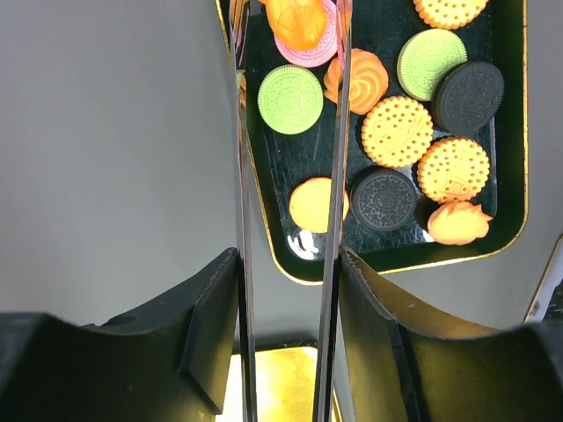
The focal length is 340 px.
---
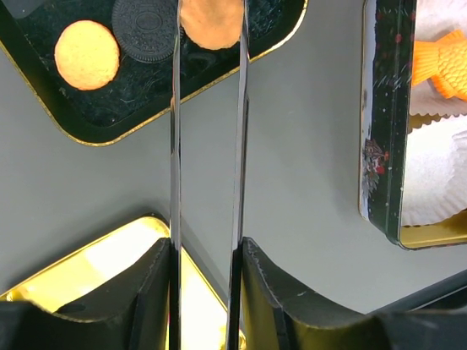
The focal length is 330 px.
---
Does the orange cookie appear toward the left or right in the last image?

left

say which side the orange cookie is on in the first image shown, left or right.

right

